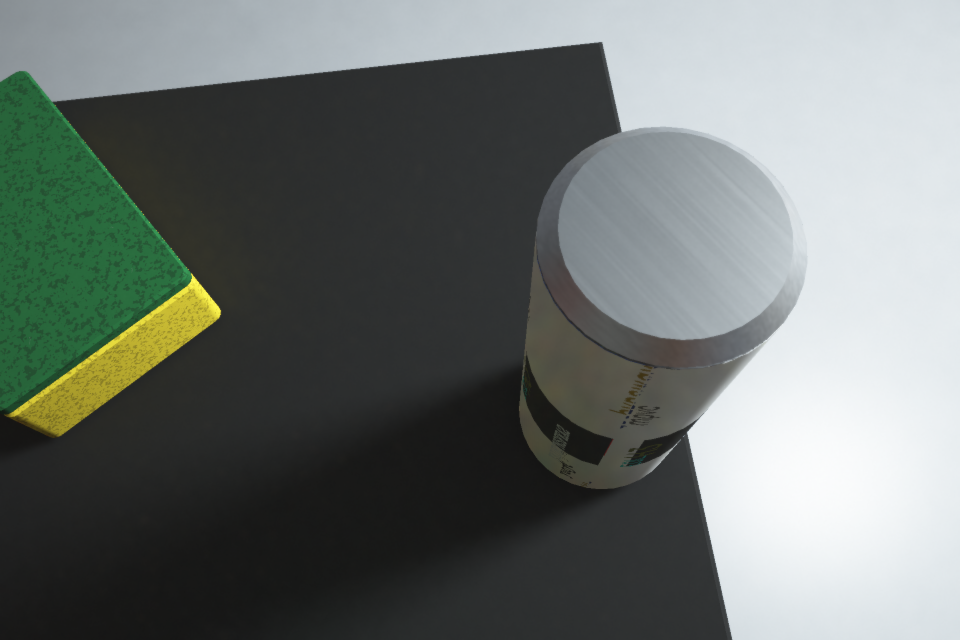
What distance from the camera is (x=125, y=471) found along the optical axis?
0.279 meters

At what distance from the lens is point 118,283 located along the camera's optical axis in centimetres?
26.4

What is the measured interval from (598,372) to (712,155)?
4.9 centimetres

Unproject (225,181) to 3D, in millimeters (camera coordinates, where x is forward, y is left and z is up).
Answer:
(320, 99, 54)

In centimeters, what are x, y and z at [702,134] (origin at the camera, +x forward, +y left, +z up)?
(16.9, -4.6, 3.8)

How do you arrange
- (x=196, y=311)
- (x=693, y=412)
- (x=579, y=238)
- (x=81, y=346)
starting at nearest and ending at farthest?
(x=579, y=238) < (x=693, y=412) < (x=81, y=346) < (x=196, y=311)

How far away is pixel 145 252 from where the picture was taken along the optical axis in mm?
268

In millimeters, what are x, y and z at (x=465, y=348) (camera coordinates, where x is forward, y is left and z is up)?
(293, 5, -10)

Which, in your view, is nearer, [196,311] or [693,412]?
[693,412]

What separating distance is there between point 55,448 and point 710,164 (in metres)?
0.237

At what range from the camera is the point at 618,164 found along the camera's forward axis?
16.4cm

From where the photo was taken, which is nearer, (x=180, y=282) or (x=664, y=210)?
(x=664, y=210)

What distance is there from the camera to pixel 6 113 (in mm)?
289

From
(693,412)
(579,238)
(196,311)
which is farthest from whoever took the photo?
(196,311)

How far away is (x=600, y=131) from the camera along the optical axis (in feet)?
1.068

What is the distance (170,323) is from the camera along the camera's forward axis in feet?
0.911

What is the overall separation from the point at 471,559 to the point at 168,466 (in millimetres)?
107

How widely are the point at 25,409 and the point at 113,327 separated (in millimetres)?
37

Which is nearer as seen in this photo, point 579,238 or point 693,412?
point 579,238

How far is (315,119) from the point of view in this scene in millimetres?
330

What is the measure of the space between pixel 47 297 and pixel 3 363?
0.024 metres

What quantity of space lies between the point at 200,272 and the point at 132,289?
44mm

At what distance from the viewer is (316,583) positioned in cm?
26.4
